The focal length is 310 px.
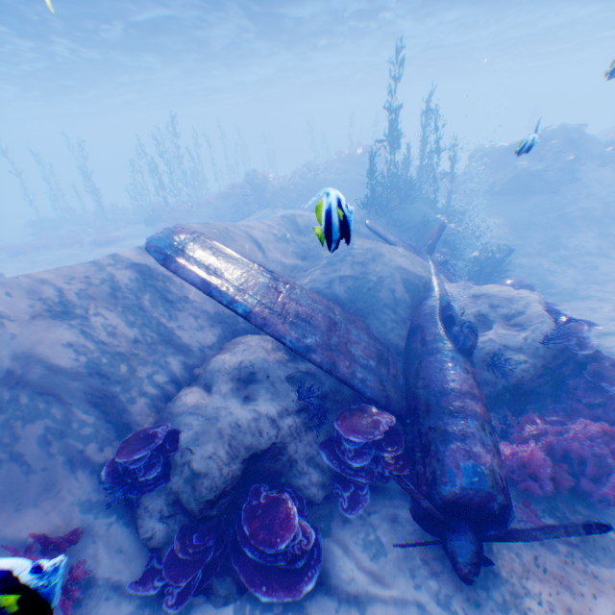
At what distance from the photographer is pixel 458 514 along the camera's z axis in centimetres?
457

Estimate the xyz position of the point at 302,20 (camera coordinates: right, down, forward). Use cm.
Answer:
(-37, -1992, 2136)

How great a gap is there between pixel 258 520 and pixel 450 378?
165 inches

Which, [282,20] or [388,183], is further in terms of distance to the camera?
[282,20]

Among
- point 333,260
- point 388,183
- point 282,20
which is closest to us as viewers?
point 333,260

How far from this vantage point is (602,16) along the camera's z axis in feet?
91.2

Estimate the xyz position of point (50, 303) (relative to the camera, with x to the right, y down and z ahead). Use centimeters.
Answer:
(-510, -9, 610)

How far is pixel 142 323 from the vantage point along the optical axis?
22.6 ft

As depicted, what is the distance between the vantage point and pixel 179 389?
6684 mm

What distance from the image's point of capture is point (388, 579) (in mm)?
4602

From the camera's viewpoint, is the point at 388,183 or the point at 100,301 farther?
the point at 388,183

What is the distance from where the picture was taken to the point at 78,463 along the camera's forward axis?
17.1 ft

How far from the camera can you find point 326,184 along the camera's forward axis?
2558 cm

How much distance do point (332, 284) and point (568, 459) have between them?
251 inches

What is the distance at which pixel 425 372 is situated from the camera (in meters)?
6.39

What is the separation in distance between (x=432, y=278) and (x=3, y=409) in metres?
10.3

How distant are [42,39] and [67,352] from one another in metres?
26.3

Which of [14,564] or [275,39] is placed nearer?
[14,564]

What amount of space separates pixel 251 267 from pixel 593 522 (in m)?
6.68

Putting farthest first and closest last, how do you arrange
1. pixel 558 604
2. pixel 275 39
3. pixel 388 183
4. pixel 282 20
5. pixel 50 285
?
pixel 275 39
pixel 282 20
pixel 388 183
pixel 50 285
pixel 558 604

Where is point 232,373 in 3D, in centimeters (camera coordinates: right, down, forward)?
(-163, 142, 664)

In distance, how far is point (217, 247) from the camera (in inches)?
265

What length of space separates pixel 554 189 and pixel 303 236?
16.4 meters
